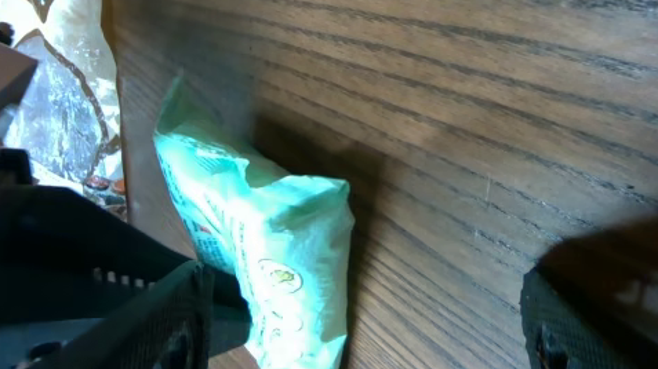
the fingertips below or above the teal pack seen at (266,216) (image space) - below
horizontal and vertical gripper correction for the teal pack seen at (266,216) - left by 27 millimeters, up by 4 millimeters
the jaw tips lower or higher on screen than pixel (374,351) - higher
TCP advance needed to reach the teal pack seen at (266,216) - 19 millimeters
